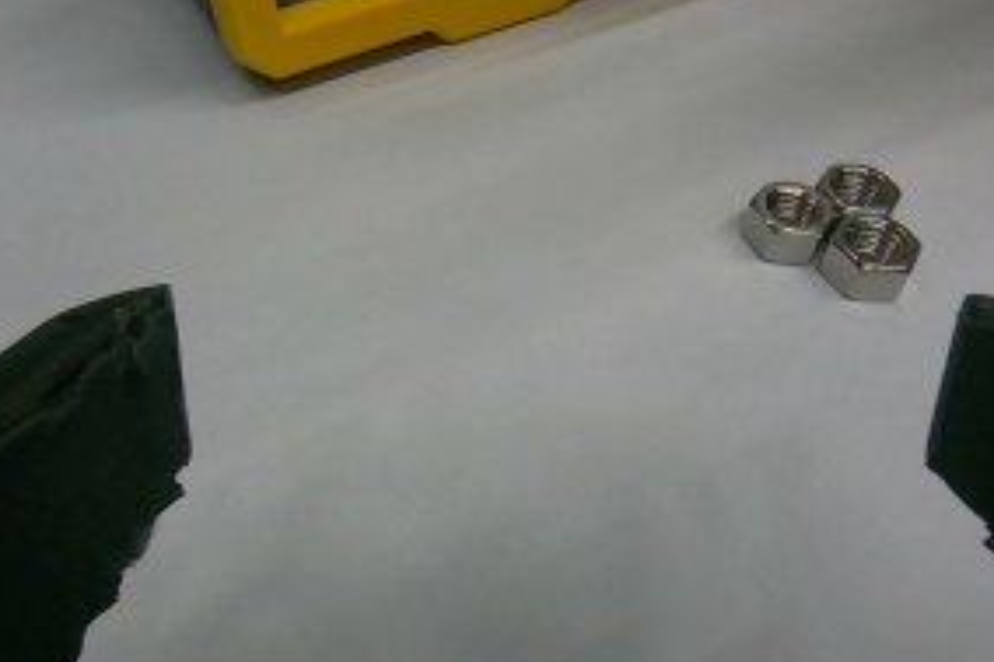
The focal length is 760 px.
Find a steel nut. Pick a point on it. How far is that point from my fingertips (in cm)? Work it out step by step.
Where the fingertips would meet: at (551, 341), depth ≈ 11.4 cm
Steel nut: at (866, 264), depth ≈ 18.9 cm
Ahead = object depth - fingertip depth = 18.9 - 11.4 = 7.5 cm
Right of the fingertips ≈ 8.5 cm
Down from the fingertips ≈ -1.4 cm
Total distance = sqrt(ahead^2 + right^2 + down^2) = sqrt(7.5^2 + 8.5^2 + (-1.4)^2) = 11.4 cm
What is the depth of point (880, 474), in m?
0.164
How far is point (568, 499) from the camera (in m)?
0.162
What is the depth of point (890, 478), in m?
0.163
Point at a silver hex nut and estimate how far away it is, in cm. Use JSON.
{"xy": [859, 190], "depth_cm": 20.7}
